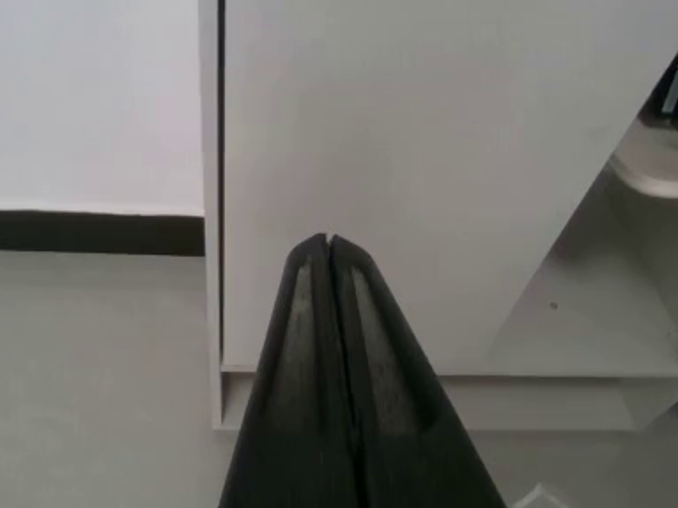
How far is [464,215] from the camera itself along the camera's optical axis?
304 mm

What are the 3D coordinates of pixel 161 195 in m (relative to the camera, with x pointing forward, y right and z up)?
(0.516, -0.162, 0.054)

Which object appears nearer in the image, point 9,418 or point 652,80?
point 652,80

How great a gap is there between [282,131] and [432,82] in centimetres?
6.5

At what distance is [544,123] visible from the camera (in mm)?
267

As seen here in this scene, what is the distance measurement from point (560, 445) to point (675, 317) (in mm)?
146

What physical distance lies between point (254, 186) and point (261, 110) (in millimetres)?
41

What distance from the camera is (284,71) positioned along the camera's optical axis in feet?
0.757

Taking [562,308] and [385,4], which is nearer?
[385,4]

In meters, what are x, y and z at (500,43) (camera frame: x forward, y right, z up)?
(0.235, 0.062, 0.082)

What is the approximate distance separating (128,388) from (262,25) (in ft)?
1.205

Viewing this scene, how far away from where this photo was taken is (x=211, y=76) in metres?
0.229

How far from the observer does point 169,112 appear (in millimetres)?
459

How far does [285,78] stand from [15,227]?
400 mm

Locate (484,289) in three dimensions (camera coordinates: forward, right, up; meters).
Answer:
(0.352, 0.084, -0.021)

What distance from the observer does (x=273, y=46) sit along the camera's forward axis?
0.223m

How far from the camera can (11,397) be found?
0.459m

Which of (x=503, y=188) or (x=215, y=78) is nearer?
(x=215, y=78)

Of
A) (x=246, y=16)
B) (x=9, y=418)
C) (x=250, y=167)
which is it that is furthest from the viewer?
(x=9, y=418)

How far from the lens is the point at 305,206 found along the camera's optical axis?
0.937 feet

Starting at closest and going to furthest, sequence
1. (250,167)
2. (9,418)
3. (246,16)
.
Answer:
1. (246,16)
2. (250,167)
3. (9,418)

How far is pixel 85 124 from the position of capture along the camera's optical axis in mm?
459

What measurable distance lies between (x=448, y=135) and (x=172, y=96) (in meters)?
0.267
